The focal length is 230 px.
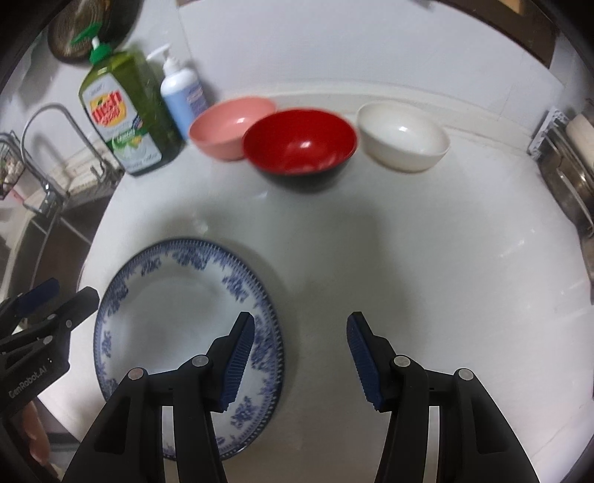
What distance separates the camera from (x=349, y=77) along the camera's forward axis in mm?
276

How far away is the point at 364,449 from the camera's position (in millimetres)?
138

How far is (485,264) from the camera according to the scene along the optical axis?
7.86 inches

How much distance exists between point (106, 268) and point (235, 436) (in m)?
0.269

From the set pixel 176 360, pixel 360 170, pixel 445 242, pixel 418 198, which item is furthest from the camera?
pixel 360 170

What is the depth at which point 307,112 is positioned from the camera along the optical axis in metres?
0.233

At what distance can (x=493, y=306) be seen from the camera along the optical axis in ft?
0.579

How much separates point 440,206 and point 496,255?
0.318 feet

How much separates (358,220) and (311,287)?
0.088 m

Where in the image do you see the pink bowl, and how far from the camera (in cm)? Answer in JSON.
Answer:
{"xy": [231, 126], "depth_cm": 30.3}

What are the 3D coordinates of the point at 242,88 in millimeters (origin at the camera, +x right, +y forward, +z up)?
(-95, 294, 276)

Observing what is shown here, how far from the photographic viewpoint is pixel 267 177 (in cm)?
20.7

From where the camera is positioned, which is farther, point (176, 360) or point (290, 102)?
point (290, 102)

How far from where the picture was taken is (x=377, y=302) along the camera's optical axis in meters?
0.196

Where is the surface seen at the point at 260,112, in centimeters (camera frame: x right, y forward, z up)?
(-5.8, 28.9, 21.3)

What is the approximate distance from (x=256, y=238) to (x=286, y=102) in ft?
0.808

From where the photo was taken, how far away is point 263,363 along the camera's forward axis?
0.158m
